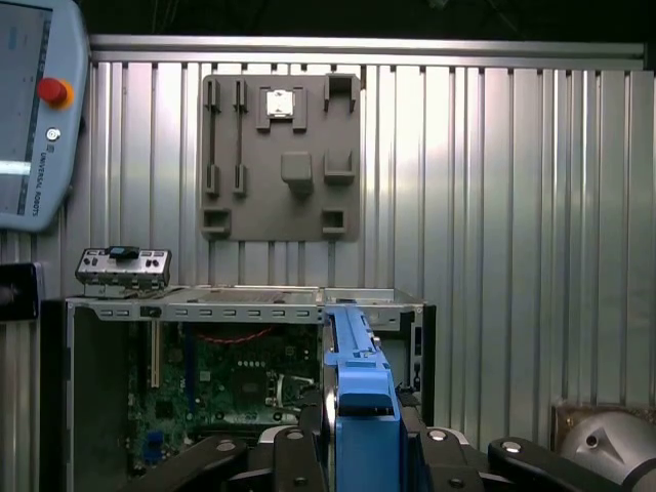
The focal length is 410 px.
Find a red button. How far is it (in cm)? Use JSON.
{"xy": [51, 89], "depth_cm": 48.0}
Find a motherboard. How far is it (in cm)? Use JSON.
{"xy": [203, 378], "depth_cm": 51.9}
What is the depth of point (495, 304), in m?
0.544
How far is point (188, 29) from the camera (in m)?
1.364
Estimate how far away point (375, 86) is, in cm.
54.3
